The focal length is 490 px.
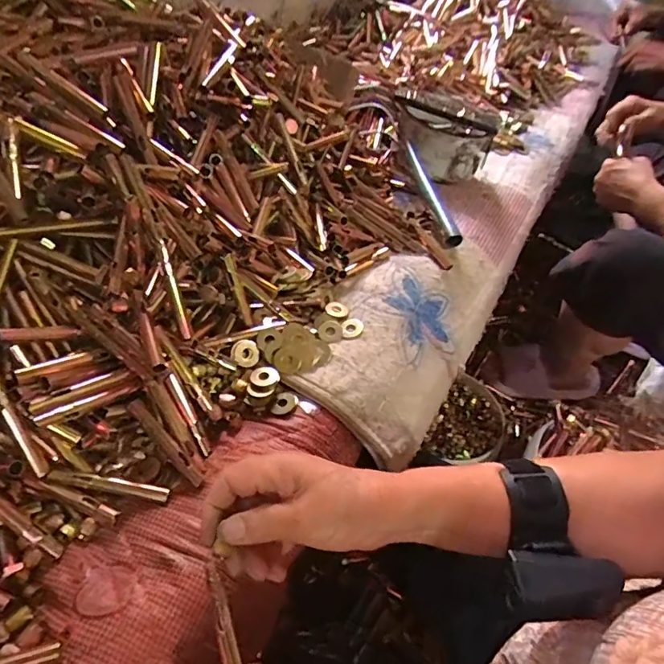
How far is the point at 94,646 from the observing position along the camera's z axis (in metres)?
0.29

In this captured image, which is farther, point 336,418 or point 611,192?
point 611,192

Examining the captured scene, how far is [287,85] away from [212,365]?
0.38 m

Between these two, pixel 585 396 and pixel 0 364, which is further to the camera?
pixel 585 396

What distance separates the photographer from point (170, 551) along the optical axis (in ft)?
1.11

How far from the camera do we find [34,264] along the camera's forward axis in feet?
1.28

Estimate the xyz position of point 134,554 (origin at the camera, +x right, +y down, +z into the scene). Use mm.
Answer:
(-138, 155, 339)

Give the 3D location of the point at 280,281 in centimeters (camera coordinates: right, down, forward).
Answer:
(-5.4, -5.2, 50.2)

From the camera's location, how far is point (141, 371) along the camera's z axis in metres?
0.39

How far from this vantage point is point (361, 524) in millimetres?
295

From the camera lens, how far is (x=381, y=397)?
1.501 ft

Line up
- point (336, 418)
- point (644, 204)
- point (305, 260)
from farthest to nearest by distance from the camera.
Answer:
point (644, 204), point (305, 260), point (336, 418)

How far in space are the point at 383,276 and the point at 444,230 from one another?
119mm

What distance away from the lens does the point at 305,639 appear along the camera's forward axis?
59.5 centimetres

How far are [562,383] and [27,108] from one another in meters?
1.00

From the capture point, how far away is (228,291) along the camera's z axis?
18.34 inches

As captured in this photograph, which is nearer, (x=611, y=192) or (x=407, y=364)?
(x=407, y=364)

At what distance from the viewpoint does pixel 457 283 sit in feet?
1.95

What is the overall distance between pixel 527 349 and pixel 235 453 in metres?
0.81

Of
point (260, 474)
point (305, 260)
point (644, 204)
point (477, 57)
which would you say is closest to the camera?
point (260, 474)

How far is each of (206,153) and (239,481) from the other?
0.33m

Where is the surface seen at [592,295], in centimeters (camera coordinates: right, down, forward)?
(35.5, -5.0, 66.1)

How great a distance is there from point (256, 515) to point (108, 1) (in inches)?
24.34
